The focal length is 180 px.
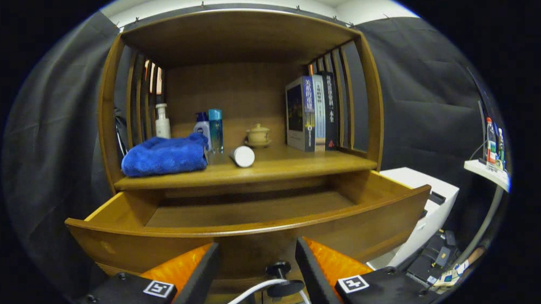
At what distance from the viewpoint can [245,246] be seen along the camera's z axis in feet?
0.423

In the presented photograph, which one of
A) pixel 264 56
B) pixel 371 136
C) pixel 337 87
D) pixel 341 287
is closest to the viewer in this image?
pixel 341 287

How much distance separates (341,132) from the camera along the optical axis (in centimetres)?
48.5

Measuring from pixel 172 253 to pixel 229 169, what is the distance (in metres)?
0.214

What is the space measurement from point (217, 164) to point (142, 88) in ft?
1.091

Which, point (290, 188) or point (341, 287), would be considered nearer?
point (341, 287)

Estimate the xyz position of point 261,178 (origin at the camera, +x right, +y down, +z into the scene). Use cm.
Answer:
(-1.4, 5.0, 28.8)

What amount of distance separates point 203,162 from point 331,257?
10.92 inches

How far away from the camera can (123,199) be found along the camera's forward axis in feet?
0.742

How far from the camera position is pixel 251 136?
0.554 m

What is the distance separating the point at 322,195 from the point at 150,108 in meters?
0.571

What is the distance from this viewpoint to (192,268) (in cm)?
8.0

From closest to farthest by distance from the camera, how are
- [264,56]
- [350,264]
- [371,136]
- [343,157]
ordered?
[350,264] → [371,136] → [343,157] → [264,56]

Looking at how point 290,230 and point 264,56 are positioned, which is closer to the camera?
point 290,230

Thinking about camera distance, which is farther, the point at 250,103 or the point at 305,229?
the point at 250,103

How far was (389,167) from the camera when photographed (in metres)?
1.077

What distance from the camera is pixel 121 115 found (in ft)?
2.667

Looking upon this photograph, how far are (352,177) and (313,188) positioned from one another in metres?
0.133

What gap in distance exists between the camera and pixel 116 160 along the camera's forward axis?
248 mm

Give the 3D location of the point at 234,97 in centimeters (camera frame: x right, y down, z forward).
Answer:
(-12.6, -23.0, 60.6)

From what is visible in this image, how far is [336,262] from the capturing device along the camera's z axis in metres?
0.087

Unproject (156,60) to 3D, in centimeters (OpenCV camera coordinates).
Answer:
(-36.0, -37.2, 41.5)

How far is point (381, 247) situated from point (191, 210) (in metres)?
0.398
